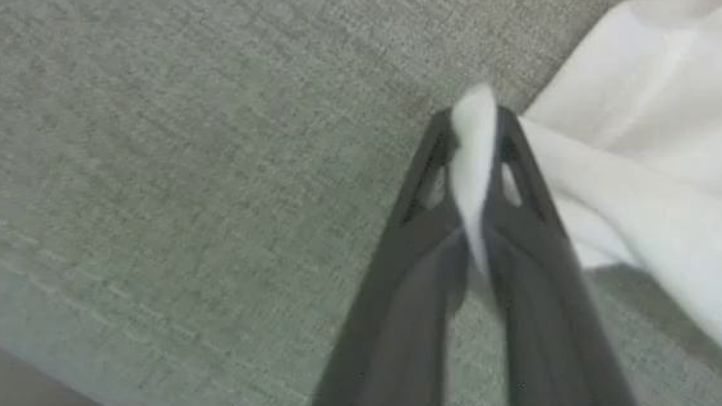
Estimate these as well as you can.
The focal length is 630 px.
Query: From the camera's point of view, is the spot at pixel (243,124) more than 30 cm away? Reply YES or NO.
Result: NO
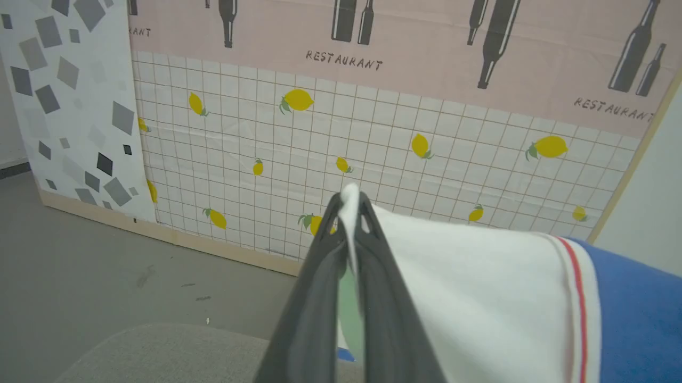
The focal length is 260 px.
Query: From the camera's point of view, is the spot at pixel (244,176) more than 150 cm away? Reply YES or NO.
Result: NO
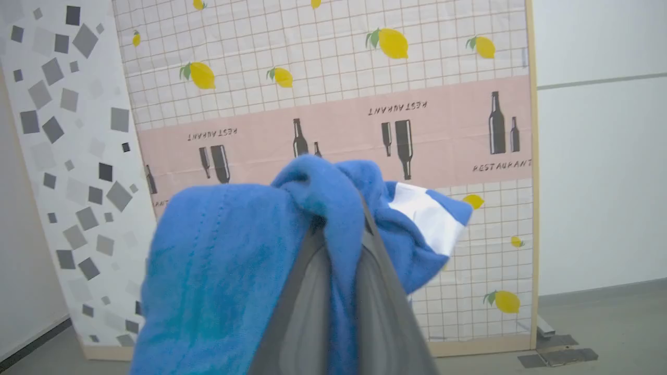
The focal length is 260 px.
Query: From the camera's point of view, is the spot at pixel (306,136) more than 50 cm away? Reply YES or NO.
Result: YES
